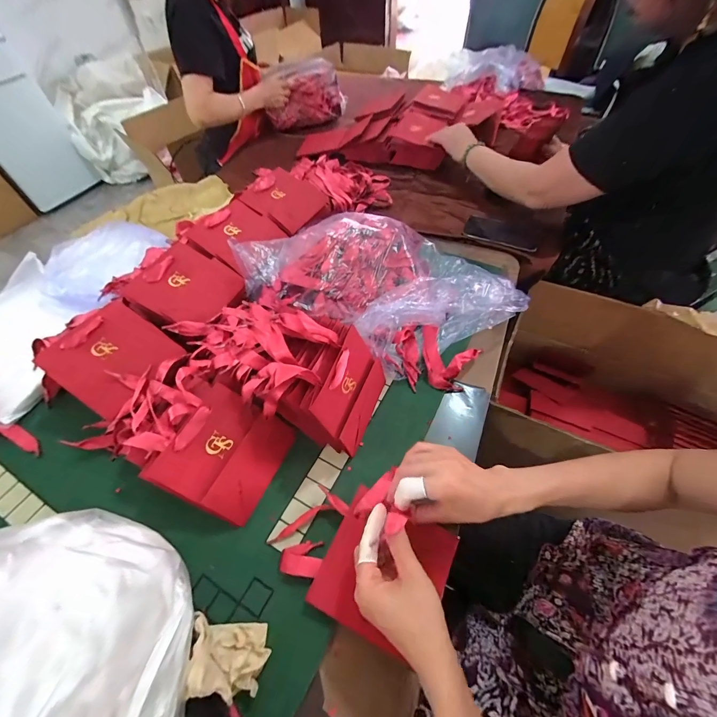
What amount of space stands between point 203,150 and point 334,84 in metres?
0.501

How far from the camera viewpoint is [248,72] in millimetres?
1004

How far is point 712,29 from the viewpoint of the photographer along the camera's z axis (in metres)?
0.492

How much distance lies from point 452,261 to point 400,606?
55.2 cm

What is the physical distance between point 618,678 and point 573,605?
15.5cm

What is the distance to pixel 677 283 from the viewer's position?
2.529 feet

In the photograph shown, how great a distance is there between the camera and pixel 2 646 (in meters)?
0.224

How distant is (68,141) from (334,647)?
244.1 centimetres

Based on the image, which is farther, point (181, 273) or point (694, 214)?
point (694, 214)

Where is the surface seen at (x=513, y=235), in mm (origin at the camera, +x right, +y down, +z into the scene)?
(384, -305, 819)

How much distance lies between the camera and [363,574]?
12.30 inches

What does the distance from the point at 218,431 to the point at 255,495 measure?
0.098 metres

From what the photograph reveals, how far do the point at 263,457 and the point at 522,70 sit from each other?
1465 mm

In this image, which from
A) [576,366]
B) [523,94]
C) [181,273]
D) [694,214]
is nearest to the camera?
[181,273]

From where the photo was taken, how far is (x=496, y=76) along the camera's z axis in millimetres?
1112

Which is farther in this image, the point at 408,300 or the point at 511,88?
the point at 511,88

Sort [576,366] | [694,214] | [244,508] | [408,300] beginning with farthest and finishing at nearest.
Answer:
[576,366] → [694,214] → [408,300] → [244,508]

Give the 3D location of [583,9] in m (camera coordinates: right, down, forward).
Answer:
(1.011, -1.568, 1.487)

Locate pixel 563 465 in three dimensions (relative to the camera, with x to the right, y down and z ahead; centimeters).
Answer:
(24.5, 12.7, 39.6)

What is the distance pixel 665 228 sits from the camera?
2.387ft

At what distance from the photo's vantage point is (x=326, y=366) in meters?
0.433

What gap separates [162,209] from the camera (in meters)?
0.871
